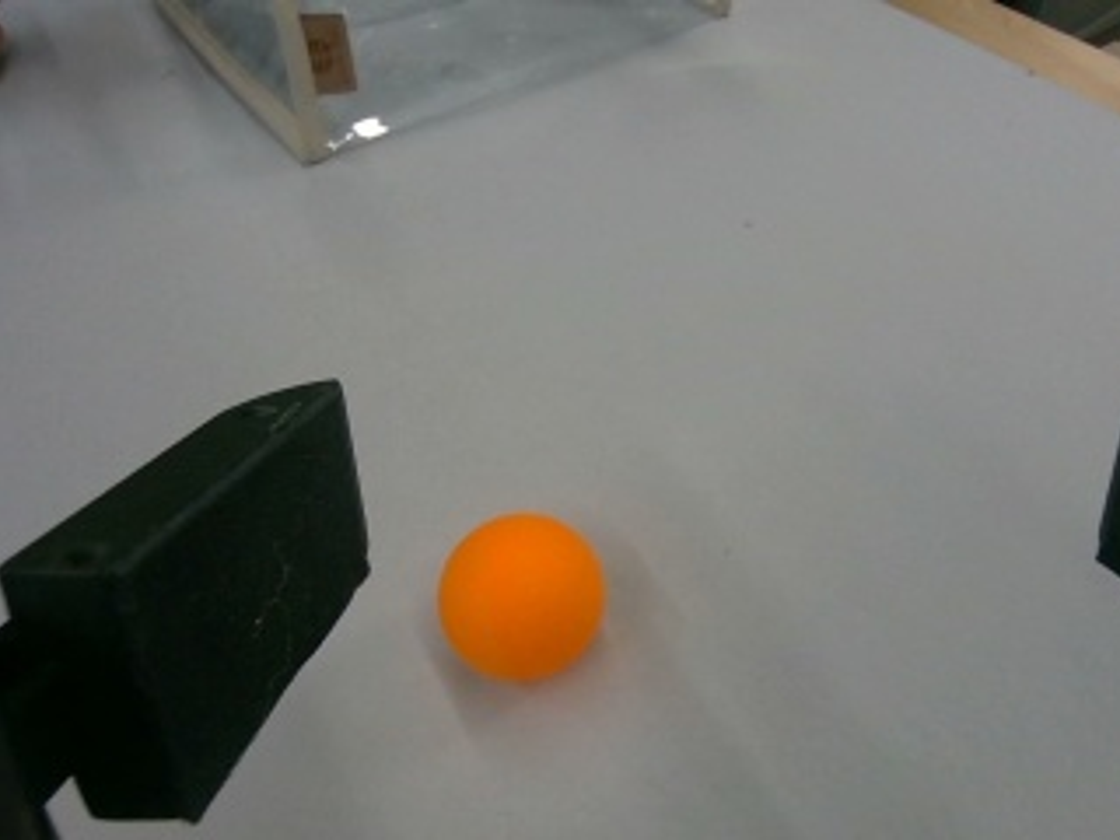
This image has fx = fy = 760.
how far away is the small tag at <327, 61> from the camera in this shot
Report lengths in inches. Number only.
12.3

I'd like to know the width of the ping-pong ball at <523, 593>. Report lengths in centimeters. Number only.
3.8

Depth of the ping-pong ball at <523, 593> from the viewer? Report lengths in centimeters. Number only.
17.2

